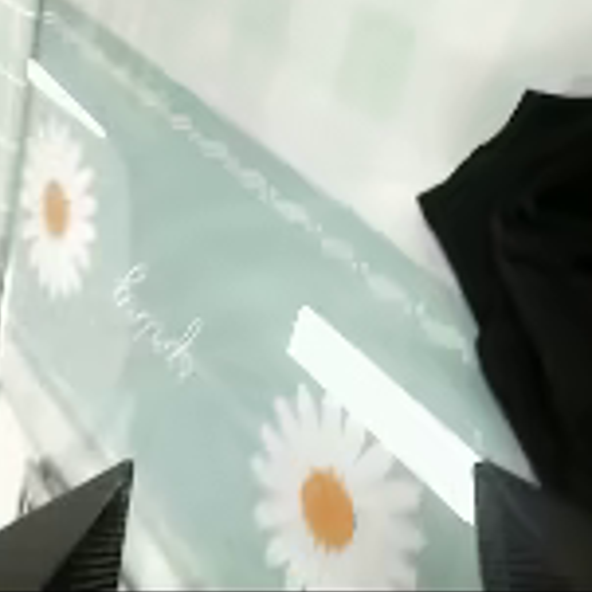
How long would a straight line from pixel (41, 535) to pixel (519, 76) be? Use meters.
around 0.239 meters
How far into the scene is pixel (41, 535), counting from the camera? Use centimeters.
around 15.0 centimeters
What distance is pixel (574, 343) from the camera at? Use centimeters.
around 30.6 centimeters
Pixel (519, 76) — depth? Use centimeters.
around 31.8 centimeters
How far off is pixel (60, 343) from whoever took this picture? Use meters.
around 0.667 meters
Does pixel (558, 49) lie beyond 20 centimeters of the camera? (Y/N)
Y
